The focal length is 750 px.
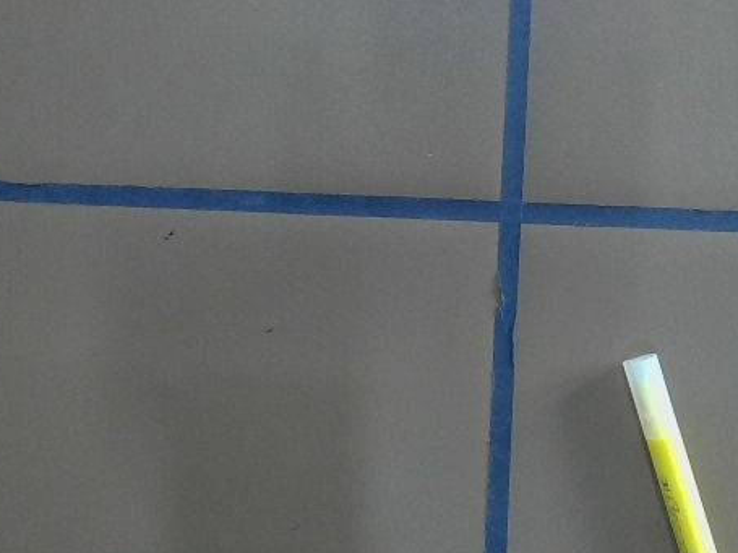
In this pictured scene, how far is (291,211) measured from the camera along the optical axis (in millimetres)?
355

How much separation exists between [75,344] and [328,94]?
167 millimetres

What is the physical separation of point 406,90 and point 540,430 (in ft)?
0.561

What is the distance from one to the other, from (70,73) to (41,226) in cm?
7.4

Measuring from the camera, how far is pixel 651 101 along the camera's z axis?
34.1 centimetres

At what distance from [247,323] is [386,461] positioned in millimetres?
91

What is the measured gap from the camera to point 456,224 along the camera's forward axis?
13.72 inches

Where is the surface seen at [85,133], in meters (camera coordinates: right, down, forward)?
(-0.134, -0.068, 0.364)

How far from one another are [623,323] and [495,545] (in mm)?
118

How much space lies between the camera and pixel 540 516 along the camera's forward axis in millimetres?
344

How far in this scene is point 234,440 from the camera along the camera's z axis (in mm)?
356

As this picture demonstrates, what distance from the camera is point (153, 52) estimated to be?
36.1 cm

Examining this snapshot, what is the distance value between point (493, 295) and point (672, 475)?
112 mm

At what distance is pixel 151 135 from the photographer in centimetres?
36.1

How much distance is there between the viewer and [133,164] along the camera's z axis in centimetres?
36.2

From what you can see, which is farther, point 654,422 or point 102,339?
point 102,339

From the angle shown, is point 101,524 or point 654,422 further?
point 101,524

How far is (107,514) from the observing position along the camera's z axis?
1.183 ft

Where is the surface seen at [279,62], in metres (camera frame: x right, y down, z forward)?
(-0.042, -0.102, 0.356)

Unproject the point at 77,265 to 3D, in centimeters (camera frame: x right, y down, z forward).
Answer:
(-13.7, -0.6, 36.3)
